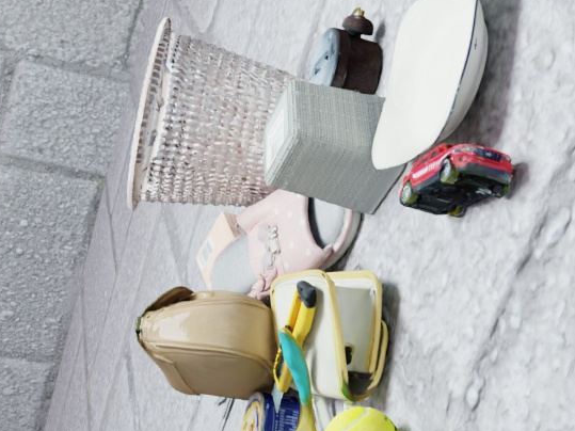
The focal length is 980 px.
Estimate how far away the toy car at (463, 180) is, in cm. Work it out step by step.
Edge pixels: (403, 175), (510, 188)
Real size parallel to the image plane ≈ 8.3 cm
Apparent size = √((510 − 403)² + (188 − 175)²) = 108 px
Depth = focal length × real size / apparent size = 980 × 8.3 / 108 = 75.3 cm
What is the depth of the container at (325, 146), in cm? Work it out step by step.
Edge pixels: (264, 131), (403, 168)
Real size parallel to the image plane ≈ 13.7 cm
Apparent size = √((403 − 264)² + (168 − 131)²) = 144 px
Depth = focal length × real size / apparent size = 980 × 13.7 / 144 = 93.2 cm
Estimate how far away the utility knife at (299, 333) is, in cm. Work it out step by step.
Edge pixels: (311, 284), (277, 395)
Real size parallel to the image plane ≈ 11.0 cm
Apparent size = √((311 − 277)² + (395 − 284)²) = 116 px
Depth = focal length × real size / apparent size = 980 × 11.0 / 116 = 92.9 cm
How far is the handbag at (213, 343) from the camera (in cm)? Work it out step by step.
Edge pixels: (136, 340), (275, 340)
Real size parallel to the image plane ≈ 15.1 cm
Apparent size = 275 − 136 = 139 px
Depth = focal length × real size / apparent size = 980 × 15.1 / 139 = 106.5 cm
